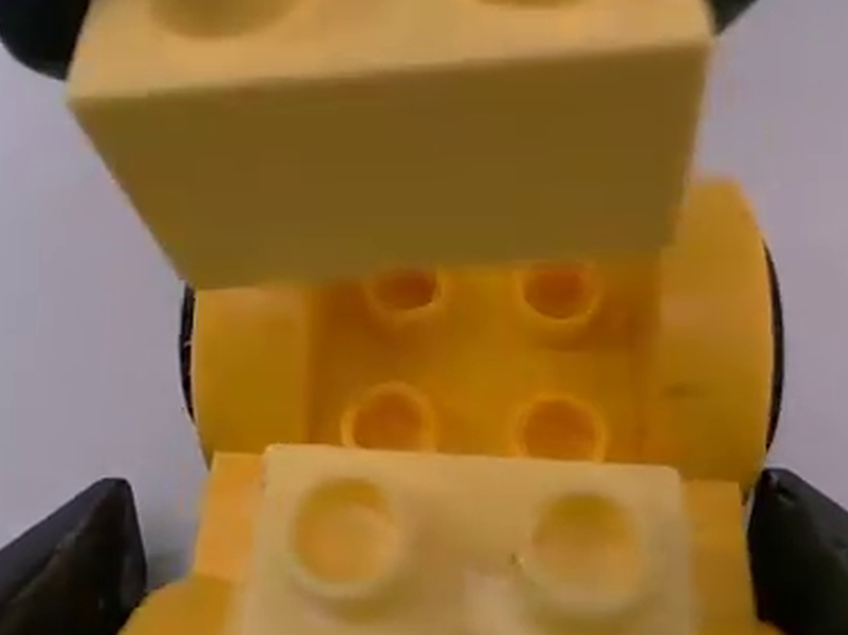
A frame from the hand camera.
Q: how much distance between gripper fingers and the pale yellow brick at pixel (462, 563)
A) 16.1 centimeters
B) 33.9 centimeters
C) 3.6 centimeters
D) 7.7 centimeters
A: C
